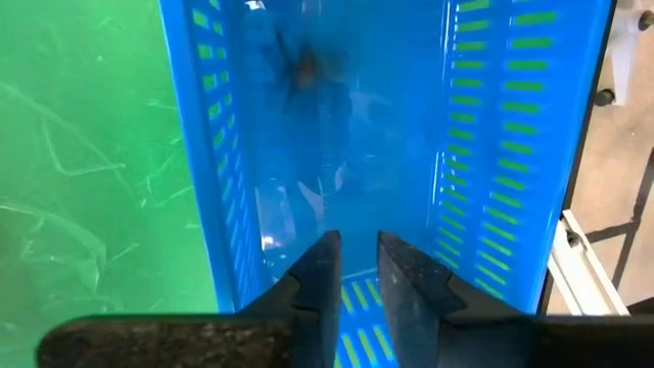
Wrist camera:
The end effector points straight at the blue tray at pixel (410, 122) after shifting 1.0 inches right and 1.3 inches up.
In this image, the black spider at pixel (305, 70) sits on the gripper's left.
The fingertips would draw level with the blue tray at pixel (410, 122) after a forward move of 2.0 inches.
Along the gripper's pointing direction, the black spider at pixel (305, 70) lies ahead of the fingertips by 1.4 inches.
